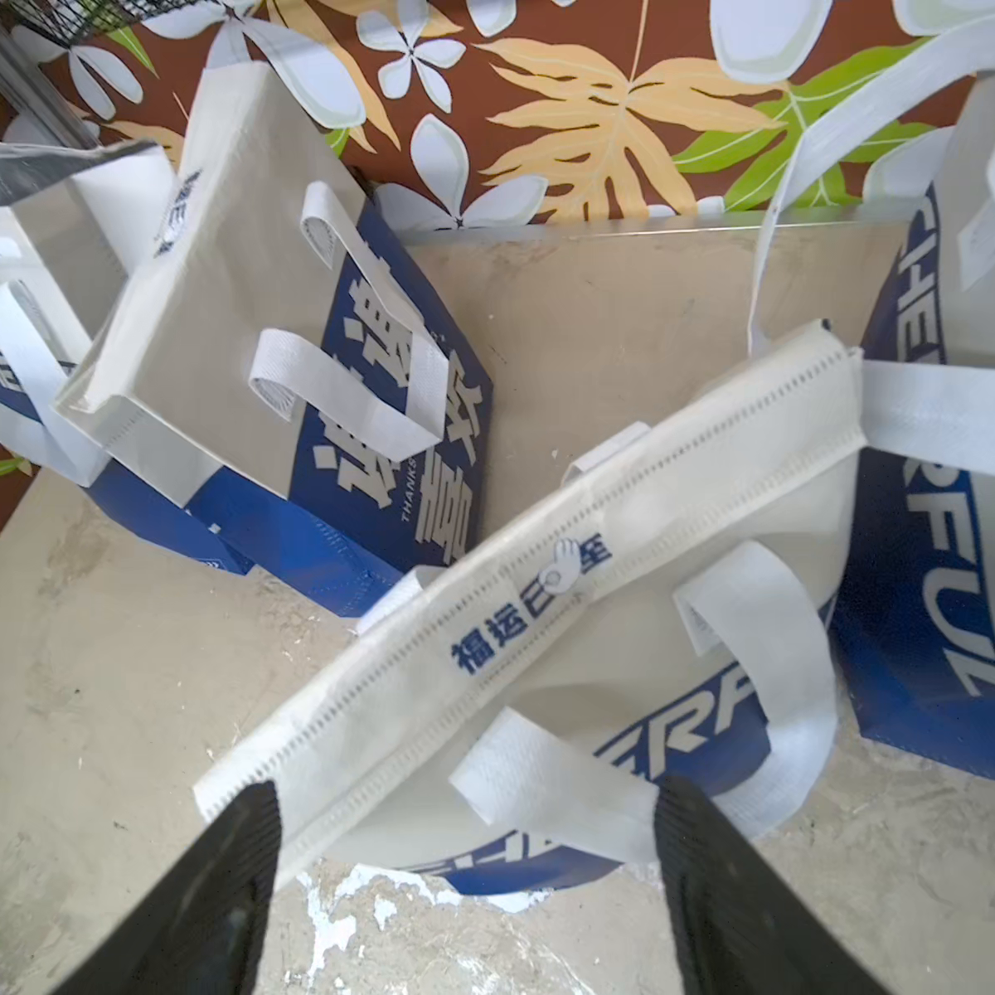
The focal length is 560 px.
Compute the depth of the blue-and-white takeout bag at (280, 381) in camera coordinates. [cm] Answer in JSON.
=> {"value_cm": 24.6}
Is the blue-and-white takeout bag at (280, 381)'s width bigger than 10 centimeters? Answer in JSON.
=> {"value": true}
